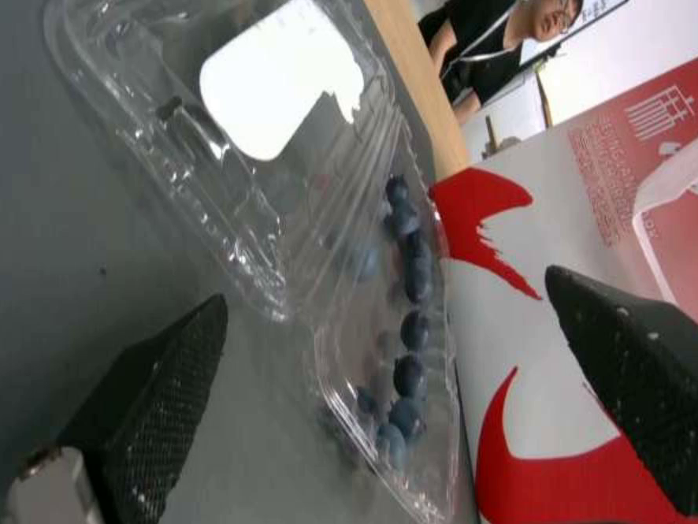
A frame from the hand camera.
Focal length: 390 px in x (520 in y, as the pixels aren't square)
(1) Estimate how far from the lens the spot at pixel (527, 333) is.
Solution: 31.2 centimetres
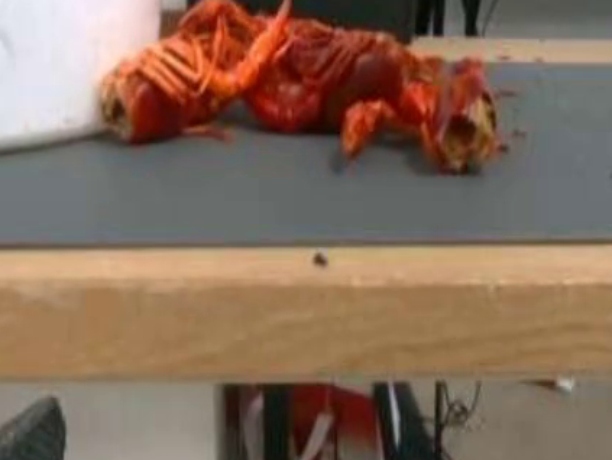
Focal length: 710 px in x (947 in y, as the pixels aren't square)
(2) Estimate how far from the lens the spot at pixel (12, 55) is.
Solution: 28.3 centimetres
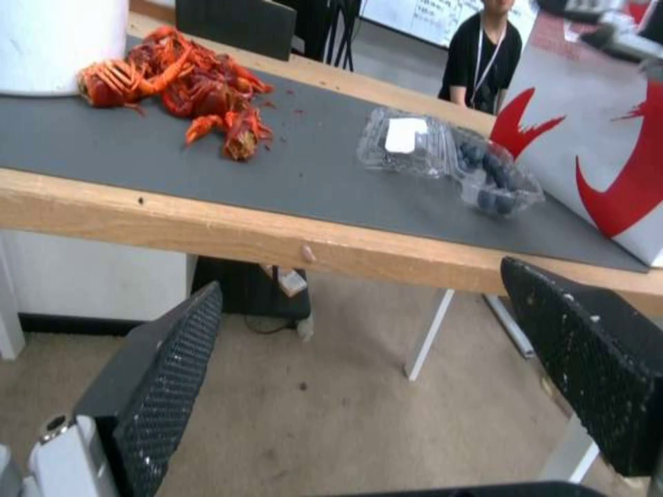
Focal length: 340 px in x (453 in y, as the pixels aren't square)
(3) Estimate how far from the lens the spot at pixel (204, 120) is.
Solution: 32.5 centimetres
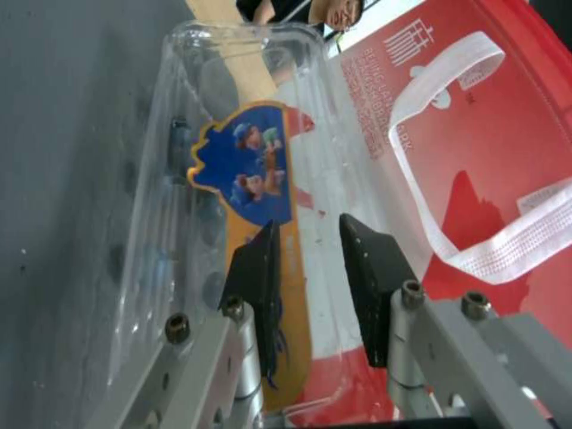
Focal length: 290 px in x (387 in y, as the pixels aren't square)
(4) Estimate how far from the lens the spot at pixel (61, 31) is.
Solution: 15.8 centimetres
